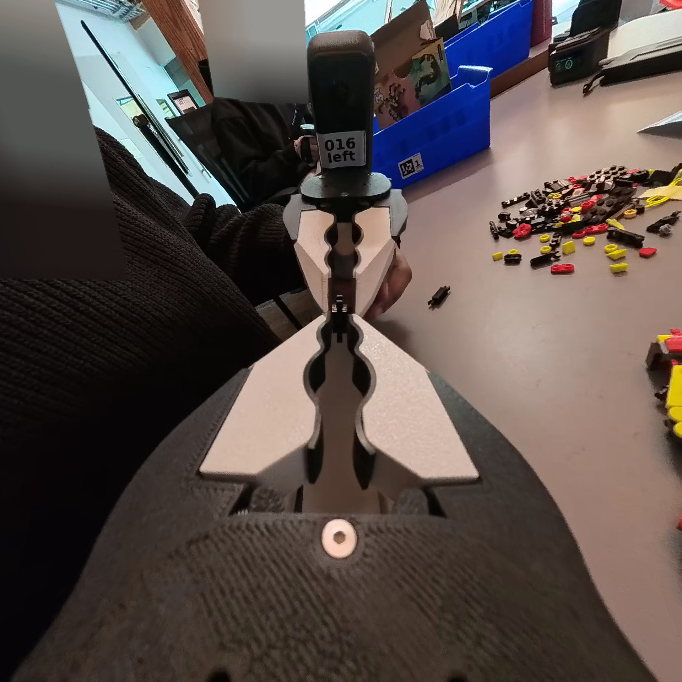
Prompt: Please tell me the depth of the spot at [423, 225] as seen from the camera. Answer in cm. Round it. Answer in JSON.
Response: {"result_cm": 41}

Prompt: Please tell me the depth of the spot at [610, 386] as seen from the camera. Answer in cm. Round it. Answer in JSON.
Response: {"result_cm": 17}

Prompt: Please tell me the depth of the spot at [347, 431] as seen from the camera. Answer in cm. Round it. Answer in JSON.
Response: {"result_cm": 23}

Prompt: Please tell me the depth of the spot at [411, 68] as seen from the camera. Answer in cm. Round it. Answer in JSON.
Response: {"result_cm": 51}

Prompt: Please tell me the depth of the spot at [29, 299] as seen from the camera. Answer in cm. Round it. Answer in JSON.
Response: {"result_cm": 16}

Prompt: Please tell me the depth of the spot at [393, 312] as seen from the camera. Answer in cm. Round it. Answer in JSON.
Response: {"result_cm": 31}

